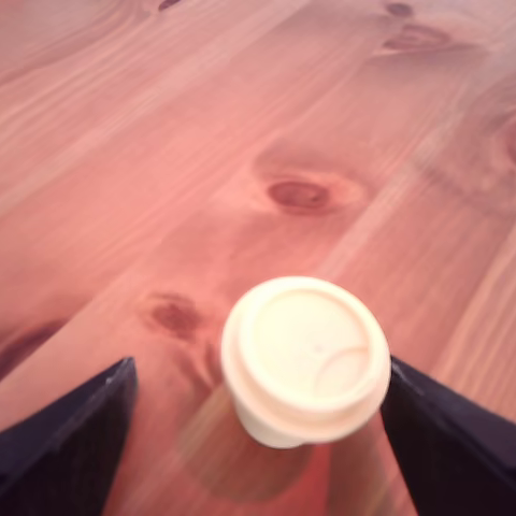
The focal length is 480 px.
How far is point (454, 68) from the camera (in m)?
0.24
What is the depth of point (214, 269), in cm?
16.0
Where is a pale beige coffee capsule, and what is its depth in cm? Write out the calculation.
Location: (305, 354)
Endpoints: (292, 278), (319, 442)
Apparent span = sqrt((319 - 292)^2 + (442 - 278)^2) = 166 px
Real span ≈ 3.5 cm
Depth = focal length * real span / apparent span = 480 * 3.5 / 166 = 10.1 cm
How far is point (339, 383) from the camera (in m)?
0.10
